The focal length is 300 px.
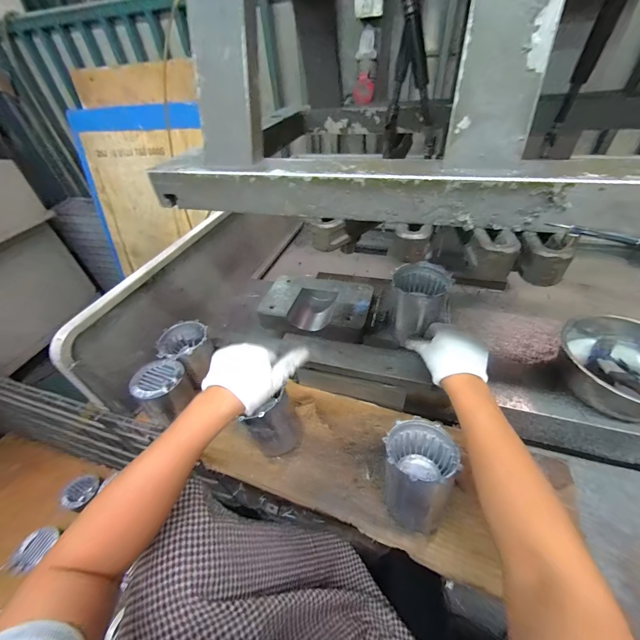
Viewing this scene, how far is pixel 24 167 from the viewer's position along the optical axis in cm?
186.7

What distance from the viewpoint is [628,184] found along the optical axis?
204 mm

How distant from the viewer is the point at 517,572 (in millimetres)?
264

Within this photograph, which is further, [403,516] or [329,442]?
[329,442]

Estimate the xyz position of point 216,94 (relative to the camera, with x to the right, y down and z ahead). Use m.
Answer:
(-0.099, -0.216, 0.285)

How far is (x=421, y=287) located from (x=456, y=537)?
383mm

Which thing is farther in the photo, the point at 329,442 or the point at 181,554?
the point at 329,442

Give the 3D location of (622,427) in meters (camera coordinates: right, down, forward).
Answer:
(0.470, 0.166, 0.463)

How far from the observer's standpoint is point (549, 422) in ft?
1.636

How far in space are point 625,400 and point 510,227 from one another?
0.404 meters

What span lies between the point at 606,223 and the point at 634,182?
0.029 meters

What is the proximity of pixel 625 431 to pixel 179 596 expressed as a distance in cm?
65.7

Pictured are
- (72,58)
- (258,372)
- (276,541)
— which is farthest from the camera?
(72,58)

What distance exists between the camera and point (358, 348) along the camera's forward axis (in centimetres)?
54.2

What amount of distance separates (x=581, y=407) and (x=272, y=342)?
1.807 feet

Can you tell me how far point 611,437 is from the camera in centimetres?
47.8

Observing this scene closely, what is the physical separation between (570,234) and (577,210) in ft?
0.070

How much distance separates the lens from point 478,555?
408 millimetres

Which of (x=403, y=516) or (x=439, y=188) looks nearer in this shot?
(x=439, y=188)

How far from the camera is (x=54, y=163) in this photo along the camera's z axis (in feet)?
6.319

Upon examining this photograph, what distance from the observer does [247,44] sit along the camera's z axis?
0.863 feet

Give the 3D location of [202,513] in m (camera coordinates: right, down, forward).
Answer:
(-0.155, 0.255, 0.393)

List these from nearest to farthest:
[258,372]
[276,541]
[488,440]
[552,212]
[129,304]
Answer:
[552,212]
[488,440]
[258,372]
[276,541]
[129,304]
